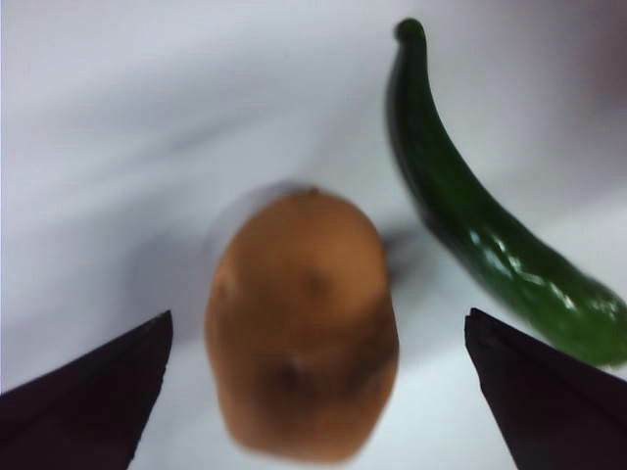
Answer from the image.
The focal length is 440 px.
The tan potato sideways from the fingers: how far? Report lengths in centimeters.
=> 0.6cm left
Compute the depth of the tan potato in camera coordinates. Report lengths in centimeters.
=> Approximately 13.7cm
